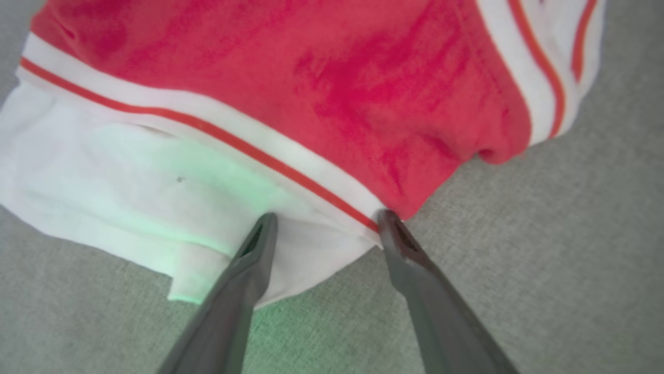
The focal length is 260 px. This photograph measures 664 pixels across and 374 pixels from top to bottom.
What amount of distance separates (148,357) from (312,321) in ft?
0.274

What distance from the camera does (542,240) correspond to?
0.289 feet

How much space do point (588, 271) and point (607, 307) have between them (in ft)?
0.058

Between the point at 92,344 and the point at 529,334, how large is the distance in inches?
7.84

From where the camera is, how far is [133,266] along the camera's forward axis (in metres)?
0.115

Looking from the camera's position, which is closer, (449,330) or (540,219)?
(449,330)

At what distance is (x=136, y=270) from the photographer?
0.376 ft

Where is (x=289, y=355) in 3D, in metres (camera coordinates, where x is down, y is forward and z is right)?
(0.070, 0.101, -0.017)

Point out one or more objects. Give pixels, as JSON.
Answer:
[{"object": "garment", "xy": [363, 77]}]

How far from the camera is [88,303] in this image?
0.400ft

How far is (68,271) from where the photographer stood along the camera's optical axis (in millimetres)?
125

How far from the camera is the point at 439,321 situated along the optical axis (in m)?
0.062

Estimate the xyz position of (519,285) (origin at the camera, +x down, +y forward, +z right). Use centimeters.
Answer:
(3.8, 9.0, 6.7)

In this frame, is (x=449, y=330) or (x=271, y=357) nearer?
(x=449, y=330)

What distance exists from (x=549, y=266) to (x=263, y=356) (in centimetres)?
11.4

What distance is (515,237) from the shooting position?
9.0 centimetres

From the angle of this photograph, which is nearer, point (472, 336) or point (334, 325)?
point (472, 336)

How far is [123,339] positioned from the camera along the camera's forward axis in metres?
0.117
